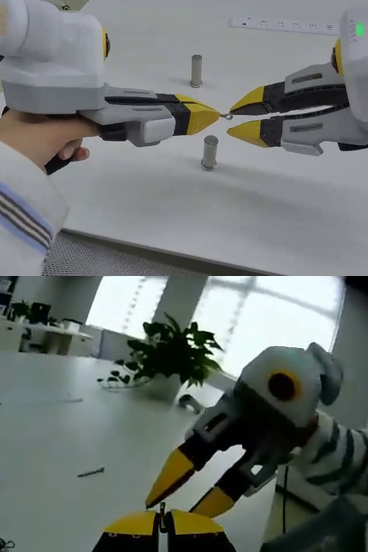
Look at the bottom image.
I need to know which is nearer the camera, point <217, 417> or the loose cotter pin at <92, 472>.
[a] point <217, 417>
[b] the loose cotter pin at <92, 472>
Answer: a
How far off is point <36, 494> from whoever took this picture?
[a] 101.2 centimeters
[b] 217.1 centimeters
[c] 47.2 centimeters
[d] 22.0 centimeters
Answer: d
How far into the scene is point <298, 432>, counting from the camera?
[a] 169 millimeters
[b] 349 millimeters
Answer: a
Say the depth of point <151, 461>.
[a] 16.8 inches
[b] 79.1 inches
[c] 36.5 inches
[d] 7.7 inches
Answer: a
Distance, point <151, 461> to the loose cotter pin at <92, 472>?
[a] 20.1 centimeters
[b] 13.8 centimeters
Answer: b
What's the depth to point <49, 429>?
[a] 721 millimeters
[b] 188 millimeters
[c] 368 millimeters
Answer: c
